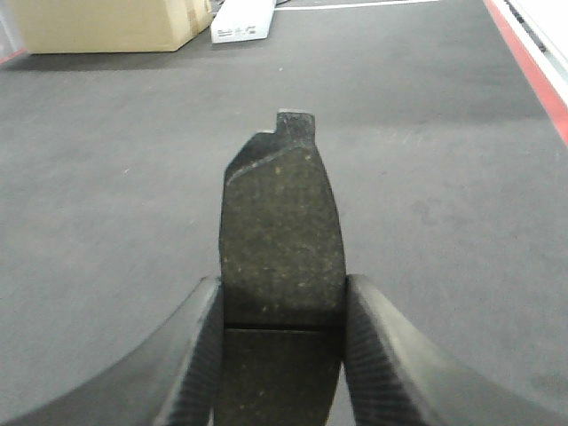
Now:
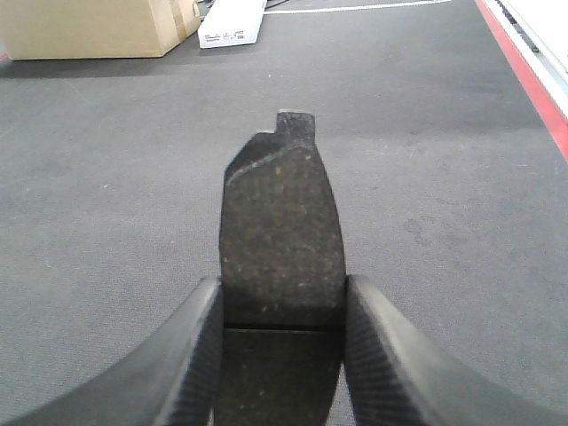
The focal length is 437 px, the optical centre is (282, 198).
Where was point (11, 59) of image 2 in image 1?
[28, 53]
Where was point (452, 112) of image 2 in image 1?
[458, 103]
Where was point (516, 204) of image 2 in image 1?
[519, 188]
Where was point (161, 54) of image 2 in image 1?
[175, 48]
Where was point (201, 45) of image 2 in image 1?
[214, 40]
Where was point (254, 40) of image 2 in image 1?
[265, 35]
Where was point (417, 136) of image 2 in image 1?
[424, 125]
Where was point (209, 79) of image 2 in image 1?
[221, 72]
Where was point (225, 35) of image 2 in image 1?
[238, 29]
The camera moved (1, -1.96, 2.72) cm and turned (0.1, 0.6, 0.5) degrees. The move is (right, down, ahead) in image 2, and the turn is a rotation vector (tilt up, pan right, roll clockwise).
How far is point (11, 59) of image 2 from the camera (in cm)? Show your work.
In image 1: (28, 53)
Lens distortion: small
With the camera's turn undone = (28, 53) rotated by (-0.1, -0.6, -0.5) degrees = (21, 55)
Shift in x = 21 - 11 = 10 px
Pixels from centre = 21 - 282 = -261 px
Depth = (focal length * move right - pixels from centre * move ahead) / shift = (437 * 1 - (-261) * 2.72) / 10 = (437 - (-709.92)) / 10 = 1146.92 / 10 = 114.7 cm
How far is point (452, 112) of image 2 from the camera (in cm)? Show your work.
In image 1: (458, 103)
Lens distortion: small
With the camera's turn undone = (458, 103) rotated by (-0.1, -0.6, -0.5) degrees = (452, 103)
Shift in y = 103 - 112 = -9 px, too small to triangulate
Depth by eye ≈ 67.7 cm
